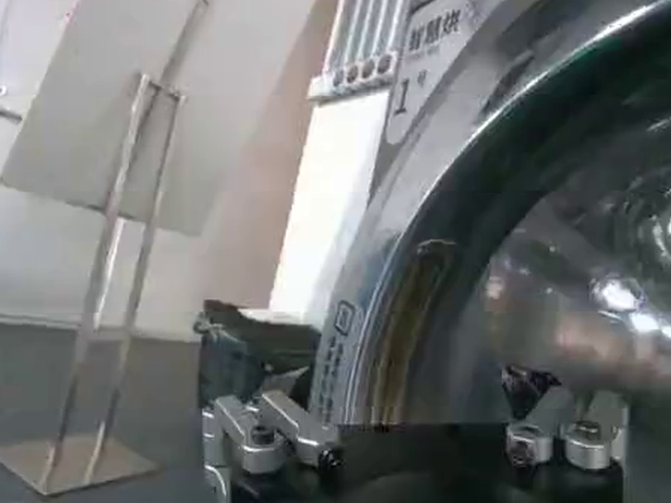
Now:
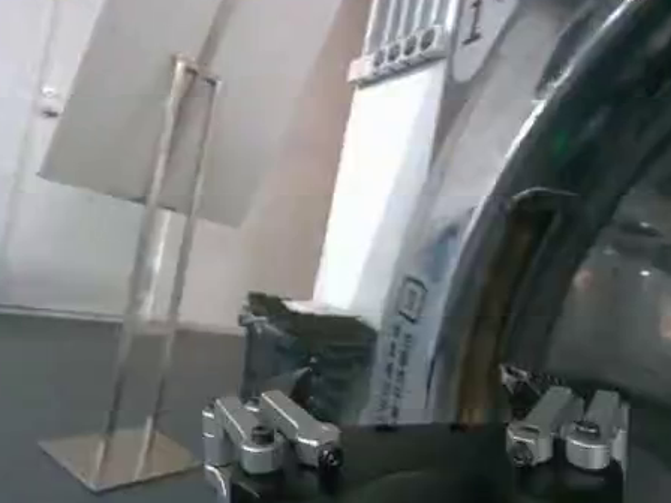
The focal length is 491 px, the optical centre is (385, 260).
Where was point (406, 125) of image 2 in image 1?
[363, 142]
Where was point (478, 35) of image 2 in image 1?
[404, 109]
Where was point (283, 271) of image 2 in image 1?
[242, 277]
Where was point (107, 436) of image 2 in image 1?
[57, 441]
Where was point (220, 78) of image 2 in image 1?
[184, 93]
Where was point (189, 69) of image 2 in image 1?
[153, 86]
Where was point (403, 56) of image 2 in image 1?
[361, 78]
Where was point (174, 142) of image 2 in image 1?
[135, 154]
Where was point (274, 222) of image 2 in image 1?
[232, 230]
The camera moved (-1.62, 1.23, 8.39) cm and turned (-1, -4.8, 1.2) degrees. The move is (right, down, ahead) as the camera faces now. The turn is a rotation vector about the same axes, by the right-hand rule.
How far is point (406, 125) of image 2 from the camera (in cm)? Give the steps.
In image 1: (363, 142)
Lens distortion: small
Without the rotation = (363, 142) rotated by (1, 4.8, -1.2) degrees = (402, 133)
Parallax in y = 133 − 125 = 8 px, too small to triangulate
Depth ≈ 182.3 cm
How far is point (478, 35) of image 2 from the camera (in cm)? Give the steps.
In image 1: (404, 109)
Lens distortion: small
Without the rotation = (404, 109) rotated by (1, 4.8, -1.2) degrees = (442, 98)
Parallax in y = 98 − 35 = 63 px
Pixels from centre = 98 − 260 = -162 px
Depth = (focal length × move down − pixels from centre × move ahead) ÷ parallax = (491 × 1.23 − (-162) × 8.39) ÷ 63 = (603.93 − (-1359.18)) ÷ 63 = 1963.11 ÷ 63 = 31.2 cm
